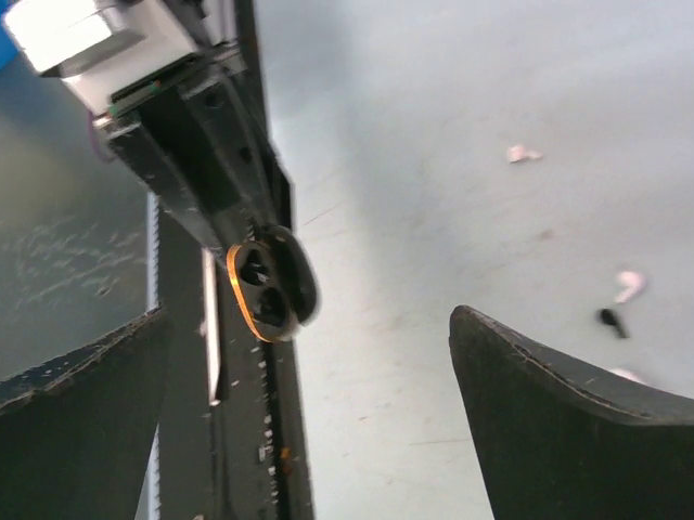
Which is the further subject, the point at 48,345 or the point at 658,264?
the point at 48,345

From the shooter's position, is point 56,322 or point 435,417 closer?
point 435,417

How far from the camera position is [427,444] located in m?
0.423

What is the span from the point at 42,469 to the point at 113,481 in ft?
0.096

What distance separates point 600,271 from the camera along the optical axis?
17.87 inches

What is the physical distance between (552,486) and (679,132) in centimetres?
53.0

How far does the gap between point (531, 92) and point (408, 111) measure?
0.137 meters

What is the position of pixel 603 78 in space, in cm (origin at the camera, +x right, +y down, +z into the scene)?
(27.9, -19.9, 52.8)

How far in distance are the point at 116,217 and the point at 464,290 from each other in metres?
0.424

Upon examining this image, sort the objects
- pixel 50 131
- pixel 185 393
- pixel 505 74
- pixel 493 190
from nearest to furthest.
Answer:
pixel 185 393
pixel 493 190
pixel 505 74
pixel 50 131

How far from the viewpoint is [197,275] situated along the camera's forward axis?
51.6 centimetres

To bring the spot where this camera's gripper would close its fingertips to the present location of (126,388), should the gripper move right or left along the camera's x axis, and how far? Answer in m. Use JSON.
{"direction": "left", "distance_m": 0.040}

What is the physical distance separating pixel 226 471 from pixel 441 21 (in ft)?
1.893

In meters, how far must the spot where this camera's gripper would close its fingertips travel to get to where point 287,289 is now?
0.075

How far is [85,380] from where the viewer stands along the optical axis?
8.7cm

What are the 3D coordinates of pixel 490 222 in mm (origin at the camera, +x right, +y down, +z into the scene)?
(145, -38, 488)

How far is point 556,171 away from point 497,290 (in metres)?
0.145

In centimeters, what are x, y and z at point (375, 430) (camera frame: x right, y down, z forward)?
(2.6, 15.8, 43.4)

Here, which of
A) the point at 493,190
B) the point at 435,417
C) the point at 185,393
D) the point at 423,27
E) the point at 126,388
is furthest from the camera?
the point at 423,27

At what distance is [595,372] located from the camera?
9.4cm

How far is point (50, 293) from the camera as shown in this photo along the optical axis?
0.541 m

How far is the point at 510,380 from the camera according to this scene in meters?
0.103

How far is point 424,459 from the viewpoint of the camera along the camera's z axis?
419 mm

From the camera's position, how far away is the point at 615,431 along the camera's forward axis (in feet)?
0.224

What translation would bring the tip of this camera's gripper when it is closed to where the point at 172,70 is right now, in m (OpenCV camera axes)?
(-0.072, -0.109, 0.069)

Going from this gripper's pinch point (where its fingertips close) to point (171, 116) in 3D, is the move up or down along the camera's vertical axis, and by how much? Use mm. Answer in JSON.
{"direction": "up", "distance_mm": 90}

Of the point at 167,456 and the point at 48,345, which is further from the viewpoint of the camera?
the point at 48,345
